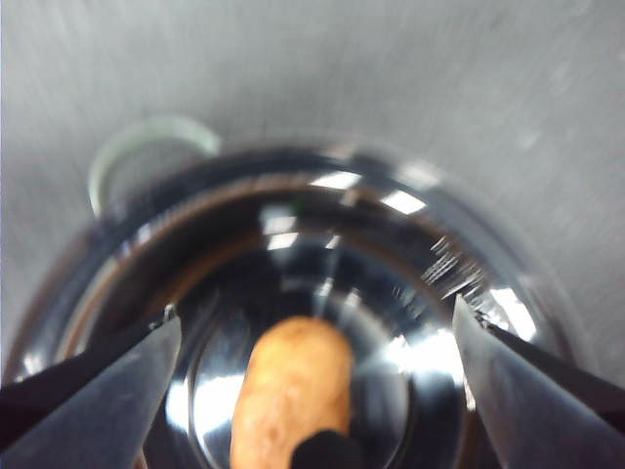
How much distance separates the camera from the spot at column 470, row 445? Round it.
9 in

How far from the camera would you say the spot at column 35, row 71 is? Round it.
15 in

Who's farther from the camera here, the spot at column 158, row 225 or the spot at column 11, row 96?
The spot at column 11, row 96

Which is nearest the camera out of the spot at column 27, row 210 and the spot at column 446, row 270?
The spot at column 446, row 270

Where along the depth axis is the spot at column 46, row 267, counting from the camera? Round it.
13 in

Tell me the distance between the spot at column 446, row 270 and the spot at column 158, row 225. Round it.
5 in

